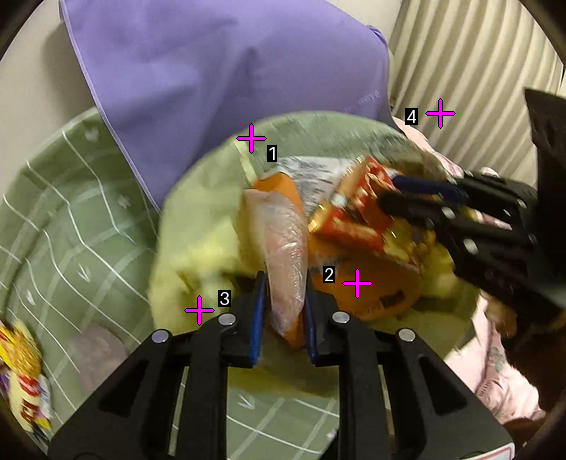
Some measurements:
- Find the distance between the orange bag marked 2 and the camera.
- 13.1 centimetres
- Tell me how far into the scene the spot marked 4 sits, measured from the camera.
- 125.0 centimetres
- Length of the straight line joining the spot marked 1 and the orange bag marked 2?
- 12.1 centimetres
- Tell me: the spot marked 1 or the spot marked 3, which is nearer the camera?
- the spot marked 3
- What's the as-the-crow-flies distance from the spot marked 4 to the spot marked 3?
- 204.0 centimetres
